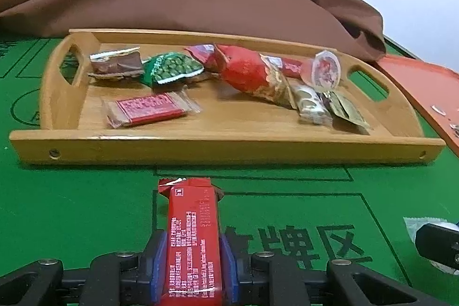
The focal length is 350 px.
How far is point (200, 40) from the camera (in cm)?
44.0
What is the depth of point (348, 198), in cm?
24.5
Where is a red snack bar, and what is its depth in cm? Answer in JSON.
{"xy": [150, 108], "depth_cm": 28.0}
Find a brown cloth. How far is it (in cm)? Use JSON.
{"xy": [283, 3], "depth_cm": 55.3}
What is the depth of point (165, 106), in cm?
28.7
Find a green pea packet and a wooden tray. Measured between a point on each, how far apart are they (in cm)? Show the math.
Green pea packet: pixel (163, 68), depth ≈ 30.8 cm
Wooden tray: pixel (246, 117), depth ≈ 30.4 cm
Difference in the image plane ≈ 8.6 cm
Depth difference = 30.8 − 30.4 = 0.4 cm
Distance = √(difference in the image plane² + depth difference²) = √(8.6² + 0.4²) = 8.6 cm
